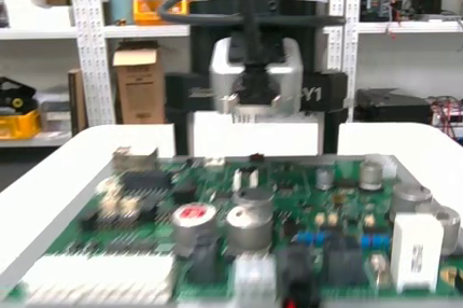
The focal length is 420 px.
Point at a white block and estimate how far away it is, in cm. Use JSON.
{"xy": [417, 246], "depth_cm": 16.2}
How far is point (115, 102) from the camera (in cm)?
262.9
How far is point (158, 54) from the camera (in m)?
2.615
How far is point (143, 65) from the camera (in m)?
2.507
